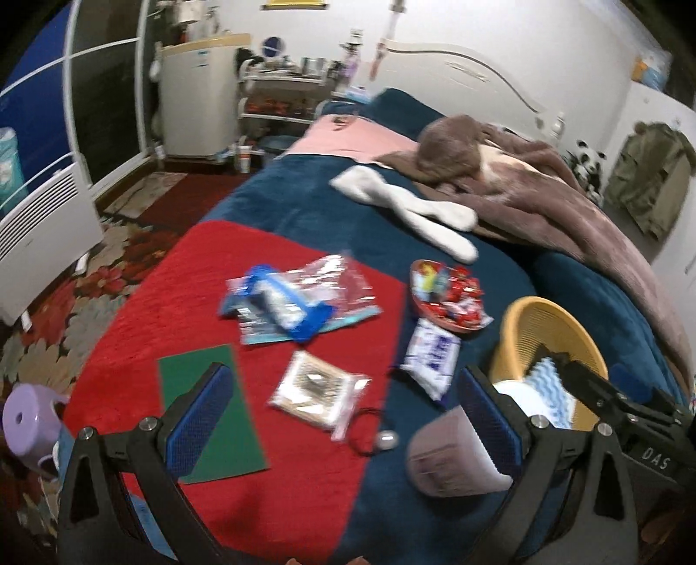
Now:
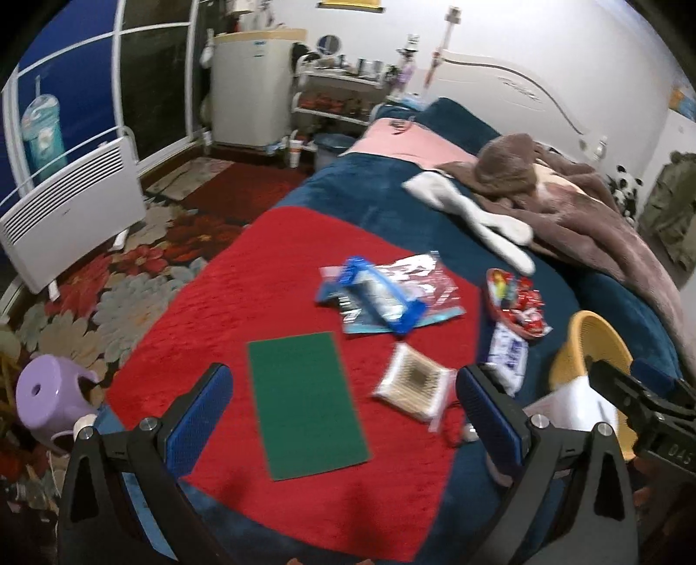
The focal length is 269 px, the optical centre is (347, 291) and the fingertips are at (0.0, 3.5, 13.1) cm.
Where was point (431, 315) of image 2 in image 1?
[340, 318]
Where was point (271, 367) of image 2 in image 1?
[177, 381]
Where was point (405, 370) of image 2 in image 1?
[302, 379]
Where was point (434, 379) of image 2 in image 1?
[335, 386]
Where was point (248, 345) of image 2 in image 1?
[159, 361]
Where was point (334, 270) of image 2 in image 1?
[237, 282]
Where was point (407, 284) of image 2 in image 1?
[314, 288]
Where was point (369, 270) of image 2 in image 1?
[269, 279]
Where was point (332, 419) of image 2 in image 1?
[227, 429]
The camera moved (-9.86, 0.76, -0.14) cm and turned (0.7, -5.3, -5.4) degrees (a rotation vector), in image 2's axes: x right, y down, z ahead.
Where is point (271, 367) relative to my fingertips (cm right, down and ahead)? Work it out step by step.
Same point in image 1: (177, 381)
Lens distortion: too large to triangulate
Depth by eye: about 26.1 cm
Right of the camera: about -7.8 cm
Down from the camera: about 7.9 cm
Offset = (right, down, depth) - fingertips = (-7.8, 7.9, 26.1) - (0.0, 3.5, 13.1) = (-7.8, 4.4, 13.0) cm
Between the fingers? no
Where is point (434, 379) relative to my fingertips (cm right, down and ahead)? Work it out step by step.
Same point in image 1: (335, 386)
Lens distortion: too large to triangulate
Depth by eye: about 28.8 cm
Right of the camera: about 10.1 cm
Down from the camera: about 10.2 cm
Offset = (right, down, depth) - fingertips = (10.1, 10.2, 28.8) - (0.0, 3.5, 13.1) = (10.1, 6.7, 15.7) cm
Between the fingers? no
